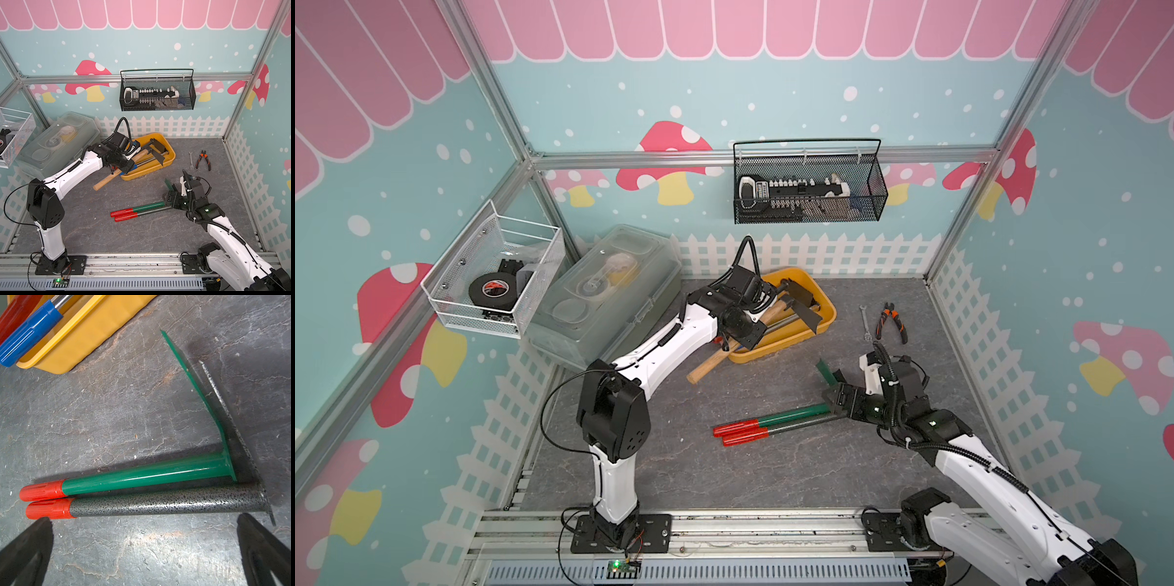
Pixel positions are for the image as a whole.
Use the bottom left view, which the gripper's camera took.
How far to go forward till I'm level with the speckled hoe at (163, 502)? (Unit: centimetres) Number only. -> 7.0
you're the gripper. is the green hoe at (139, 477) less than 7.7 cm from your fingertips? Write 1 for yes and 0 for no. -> 0
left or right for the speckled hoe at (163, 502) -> right
